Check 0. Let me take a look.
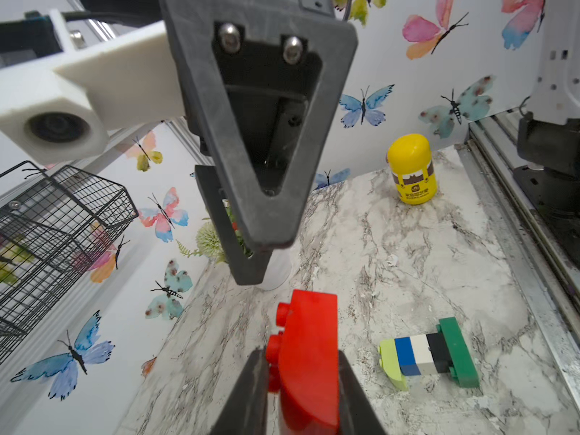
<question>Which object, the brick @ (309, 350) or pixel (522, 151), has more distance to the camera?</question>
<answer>Looks like pixel (522, 151).</answer>
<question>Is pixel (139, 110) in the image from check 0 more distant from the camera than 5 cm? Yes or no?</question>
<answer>Yes</answer>
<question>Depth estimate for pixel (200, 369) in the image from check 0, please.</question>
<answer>Somewhere near 47.9 cm.</answer>
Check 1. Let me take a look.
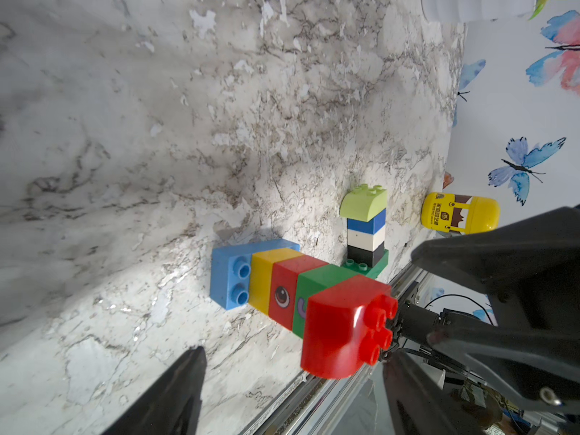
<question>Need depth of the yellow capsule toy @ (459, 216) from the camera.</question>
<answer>That's 45.7 cm.</answer>
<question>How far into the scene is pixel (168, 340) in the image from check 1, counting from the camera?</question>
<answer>Somewhere near 14.2 cm.</answer>
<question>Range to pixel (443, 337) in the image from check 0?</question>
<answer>Pixel (443, 337) in the image from check 0 sits about 29.1 cm away.</answer>
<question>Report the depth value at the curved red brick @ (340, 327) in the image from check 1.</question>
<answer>That's 10.1 cm.</answer>
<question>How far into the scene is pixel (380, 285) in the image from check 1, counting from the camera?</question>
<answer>Close to 12.6 cm.</answer>
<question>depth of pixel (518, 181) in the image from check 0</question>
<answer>The depth is 41.7 cm.</answer>
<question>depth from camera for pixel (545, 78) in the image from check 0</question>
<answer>About 27.2 cm from the camera.</answer>
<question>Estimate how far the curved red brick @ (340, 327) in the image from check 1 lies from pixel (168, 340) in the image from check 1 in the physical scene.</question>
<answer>That's roughly 10.4 cm.</answer>
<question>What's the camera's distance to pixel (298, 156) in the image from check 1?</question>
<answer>Approximately 19.8 cm.</answer>
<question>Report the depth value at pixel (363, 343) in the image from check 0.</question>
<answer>36.4 cm or so.</answer>
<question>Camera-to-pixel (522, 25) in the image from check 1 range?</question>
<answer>Estimated at 51.5 cm.</answer>
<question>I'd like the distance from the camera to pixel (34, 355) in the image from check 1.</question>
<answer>Maybe 10.1 cm.</answer>
